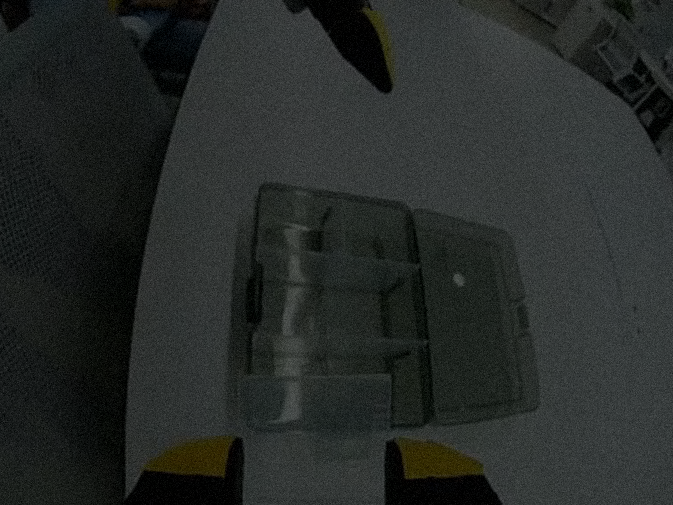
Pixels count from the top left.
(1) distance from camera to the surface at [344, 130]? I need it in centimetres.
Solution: Looks like 36.3 cm.
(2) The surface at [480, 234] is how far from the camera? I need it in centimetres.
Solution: It's roughly 31.7 cm from the lens.
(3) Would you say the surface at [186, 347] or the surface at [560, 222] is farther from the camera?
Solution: The surface at [560, 222] is further.
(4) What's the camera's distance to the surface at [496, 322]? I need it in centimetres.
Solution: About 28.9 cm.
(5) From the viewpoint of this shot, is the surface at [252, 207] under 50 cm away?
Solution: yes
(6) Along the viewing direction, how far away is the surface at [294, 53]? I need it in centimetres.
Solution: Depth: 40.3 cm.
